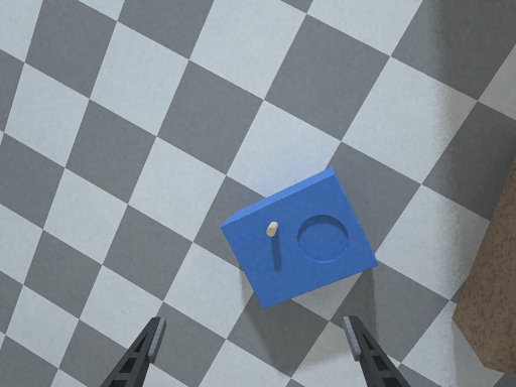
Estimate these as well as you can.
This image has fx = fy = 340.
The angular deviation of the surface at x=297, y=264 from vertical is 90 deg.
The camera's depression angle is 74 deg.
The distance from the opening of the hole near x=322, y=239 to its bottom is 0.003 m.
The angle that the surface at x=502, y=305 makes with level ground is 90 deg.
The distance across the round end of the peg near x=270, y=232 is 0.005 m.
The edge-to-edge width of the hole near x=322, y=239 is 0.030 m.
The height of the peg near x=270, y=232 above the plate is 0.013 m.
